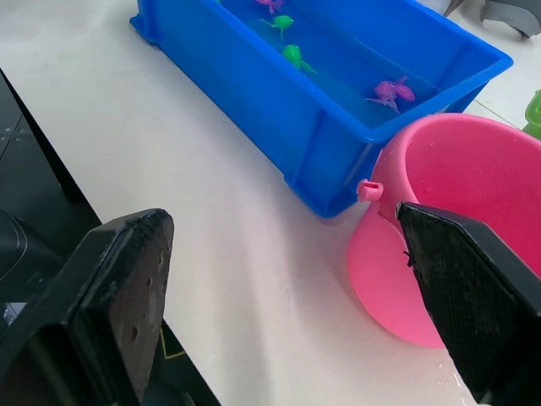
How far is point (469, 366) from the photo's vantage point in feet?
0.222

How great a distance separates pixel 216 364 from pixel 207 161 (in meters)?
0.152

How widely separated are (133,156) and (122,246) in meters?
0.220

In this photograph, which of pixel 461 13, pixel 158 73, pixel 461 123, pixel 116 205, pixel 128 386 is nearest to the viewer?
pixel 128 386

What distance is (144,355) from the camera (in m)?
0.070

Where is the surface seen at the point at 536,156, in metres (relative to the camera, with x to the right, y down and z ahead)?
(0.132, -0.022, 0.162)

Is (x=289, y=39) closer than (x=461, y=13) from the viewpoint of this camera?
Yes

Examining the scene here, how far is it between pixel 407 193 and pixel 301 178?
12.0 centimetres

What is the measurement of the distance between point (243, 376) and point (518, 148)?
190mm

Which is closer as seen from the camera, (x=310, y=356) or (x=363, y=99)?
(x=310, y=356)

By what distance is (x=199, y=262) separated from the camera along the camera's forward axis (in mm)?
220

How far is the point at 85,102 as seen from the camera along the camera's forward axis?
0.293 metres

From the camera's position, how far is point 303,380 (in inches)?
7.30

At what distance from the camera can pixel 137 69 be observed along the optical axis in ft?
1.076

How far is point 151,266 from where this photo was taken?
0.076m

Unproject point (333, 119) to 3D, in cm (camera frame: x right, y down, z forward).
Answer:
(3.7, -4.8, 19.5)

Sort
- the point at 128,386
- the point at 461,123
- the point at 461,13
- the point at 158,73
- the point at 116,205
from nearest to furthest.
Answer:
the point at 128,386
the point at 461,123
the point at 116,205
the point at 158,73
the point at 461,13

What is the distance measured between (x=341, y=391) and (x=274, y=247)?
0.316ft

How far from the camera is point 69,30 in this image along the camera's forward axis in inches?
13.79

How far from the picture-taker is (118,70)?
32.4 cm

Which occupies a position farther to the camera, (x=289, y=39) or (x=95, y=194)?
(x=289, y=39)

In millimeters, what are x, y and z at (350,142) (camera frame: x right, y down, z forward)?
(47, -34, 196)

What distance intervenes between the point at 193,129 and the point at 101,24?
19.7 cm
